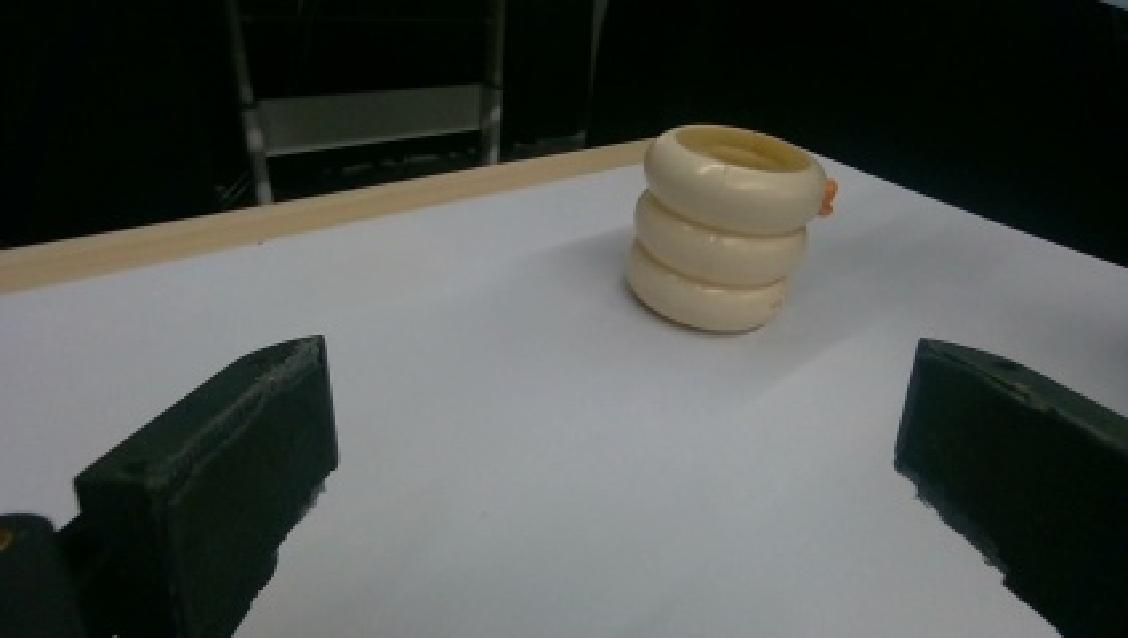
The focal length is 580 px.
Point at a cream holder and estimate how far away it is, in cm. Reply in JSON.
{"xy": [730, 203], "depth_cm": 29.6}
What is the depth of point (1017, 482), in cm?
7.1
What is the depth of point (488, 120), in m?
1.854
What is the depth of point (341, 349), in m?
0.295
